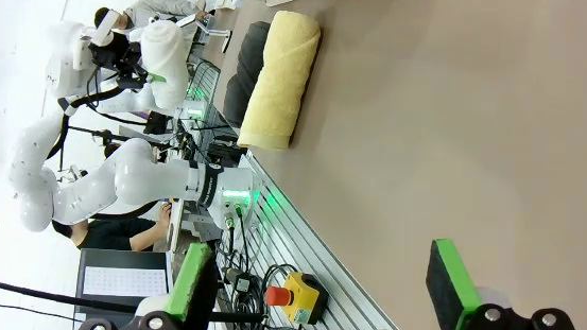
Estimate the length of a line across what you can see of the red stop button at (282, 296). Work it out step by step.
Actual size ≈ 5.1 cm
Edges: (264, 296), (292, 296)
Size in the image = 292 - 264 = 28 px
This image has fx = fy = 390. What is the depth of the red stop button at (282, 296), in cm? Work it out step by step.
Distance from the camera = focal length · actual size / size in the image = 390 · 5.1 / 28 = 71.0 cm
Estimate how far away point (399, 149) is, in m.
0.379
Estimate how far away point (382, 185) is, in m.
0.391
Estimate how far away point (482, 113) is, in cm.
29.9
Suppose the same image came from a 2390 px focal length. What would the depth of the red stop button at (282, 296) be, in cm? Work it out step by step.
Distance from the camera = focal length · actual size / size in the image = 2390 · 5.1 / 28 = 435.3 cm
